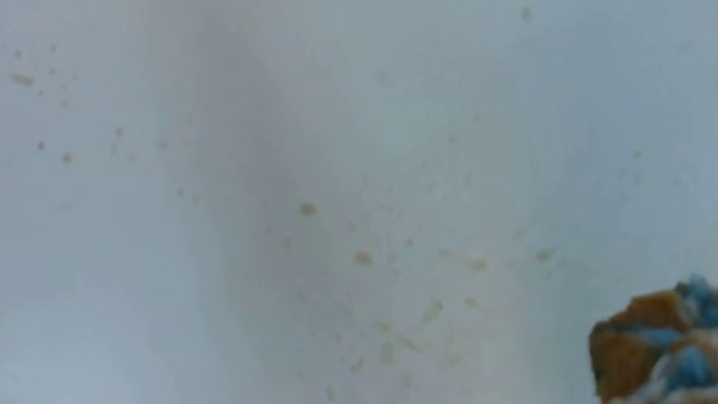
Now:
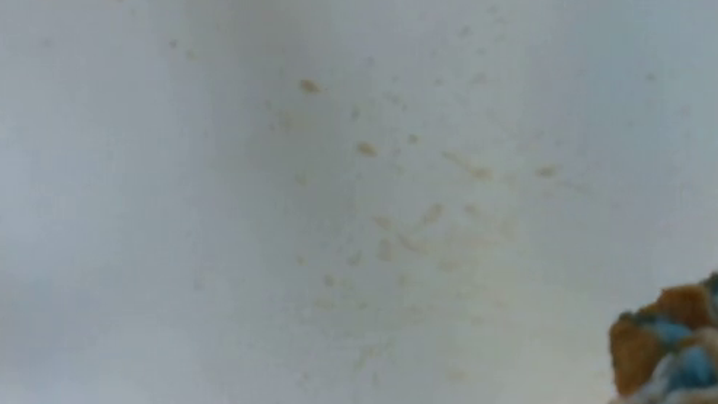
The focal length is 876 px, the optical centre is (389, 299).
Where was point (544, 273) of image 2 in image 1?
[551, 359]
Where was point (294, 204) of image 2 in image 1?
[293, 321]
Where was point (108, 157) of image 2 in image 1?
[117, 301]
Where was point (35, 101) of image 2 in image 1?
[53, 258]
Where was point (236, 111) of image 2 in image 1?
[236, 241]
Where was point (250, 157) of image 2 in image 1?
[251, 282]
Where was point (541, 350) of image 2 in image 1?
out of view
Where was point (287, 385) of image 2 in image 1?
out of view
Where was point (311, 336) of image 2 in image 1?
out of view
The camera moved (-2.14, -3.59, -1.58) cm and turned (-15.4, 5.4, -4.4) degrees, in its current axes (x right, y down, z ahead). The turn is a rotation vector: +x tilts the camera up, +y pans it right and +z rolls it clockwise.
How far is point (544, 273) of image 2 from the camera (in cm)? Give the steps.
Same point in image 1: (551, 359)
Lens distortion: small
With the camera's turn undone = (551, 359) rotated by (15.4, -5.4, 4.4) degrees = (472, 131)
Disparity in y = 131 - 273 = -142 px
Pixels from centre = 131 - 299 = -168 px
Depth = (focal length * move down - pixels from centre * move ahead) / disparity = (876 * (-3.59) - (-168) * (-1.58)) / (-142) = (-3144.84 - 265.44) / (-142) = -3410.28 / (-142) = 24.0 cm
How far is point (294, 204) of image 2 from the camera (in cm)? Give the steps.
Same point in image 1: (293, 321)
Lens distortion: small
With the camera's turn undone = (293, 321) rotated by (15.4, -5.4, 4.4) degrees = (211, 69)
Disparity in y = 69 - 204 = -135 px
Pixels from centre = 69 - 299 = -230 px
Depth = (focal length * move down - pixels from centre * move ahead) / disparity = (876 * (-3.59) - (-230) * (-1.58)) / (-135) = (-3144.84 - 363.4) / (-135) = -3508.24 / (-135) = 26.0 cm
